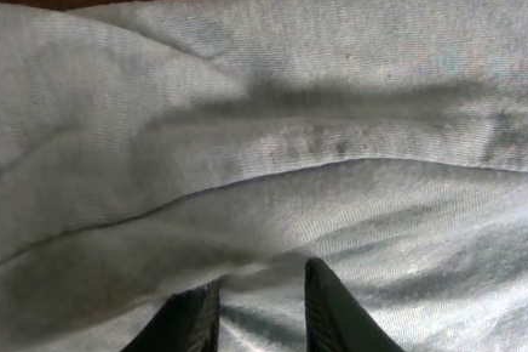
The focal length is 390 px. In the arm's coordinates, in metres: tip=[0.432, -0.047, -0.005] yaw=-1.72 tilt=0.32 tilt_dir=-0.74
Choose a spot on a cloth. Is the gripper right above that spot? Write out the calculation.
Cloth: at (385, 125)
Where the gripper would land: (260, 278)
Gap right in the picture ≈ 0.026 m
Gap up in the picture ≈ 0.038 m
Picture right, in the arm's axes = (cos(yaw), sin(yaw)) = (cos(-1.72), sin(-1.72)) = (-0.149, -0.989)
Picture up, in the arm's axes = (-sin(yaw), cos(yaw)) = (0.989, -0.149)
Move = gap right * picture right + gap up * picture up = 0.026 * (-0.149, -0.989) + 0.038 * (0.989, -0.149) = (0.034, -0.031) m
Goal = tip + move = (0.432, -0.047) + (0.034, -0.031) = (0.466, -0.078) m
Length of the move = sqrt(0.034^2 + (-0.031)^2) = 0.046 m
Lined up (within 0.02 m)? 0.046 >= 0.02, so no
